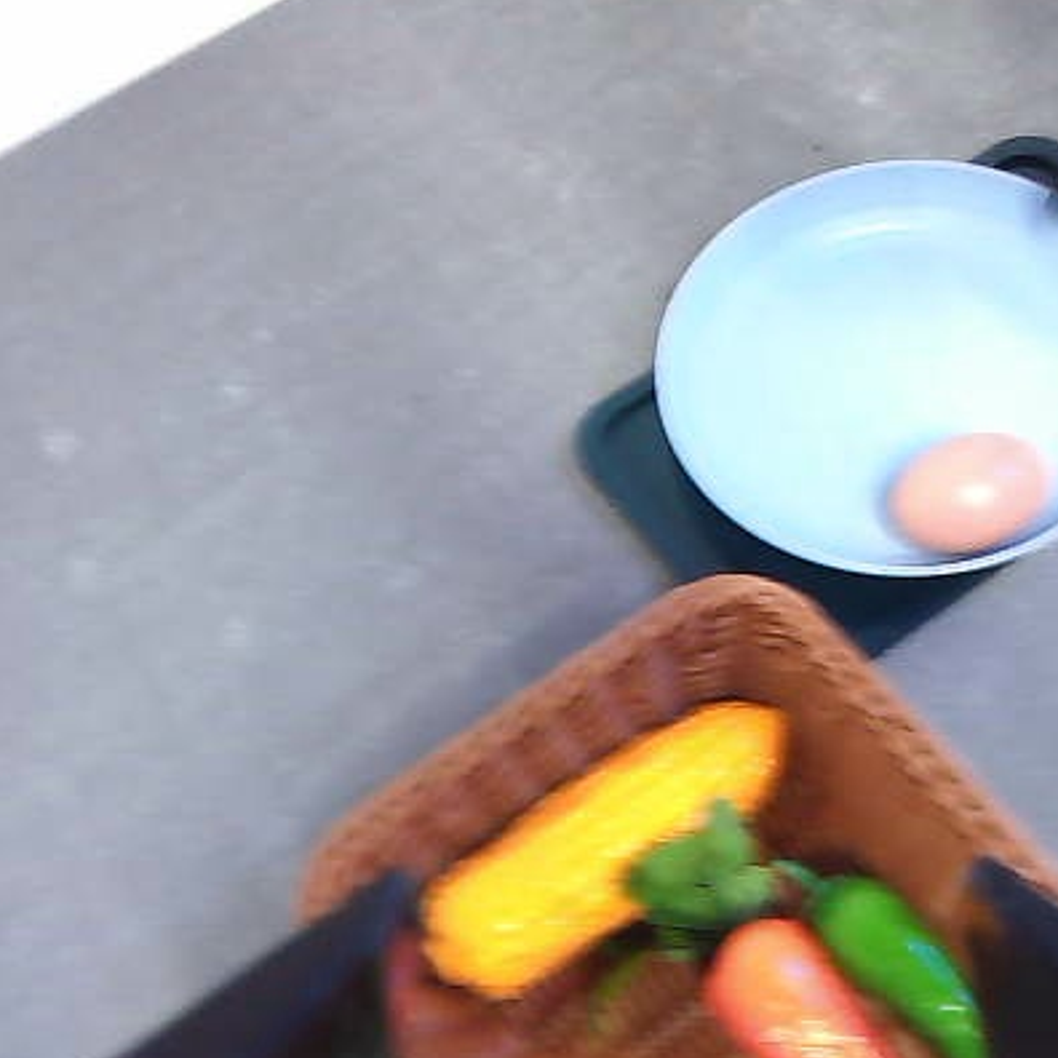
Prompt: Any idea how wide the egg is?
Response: Around 6.5 centimeters across.

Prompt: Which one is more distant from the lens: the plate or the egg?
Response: That would be the plate.

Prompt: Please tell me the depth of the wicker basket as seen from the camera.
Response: Roughly 41.8 centimeters.

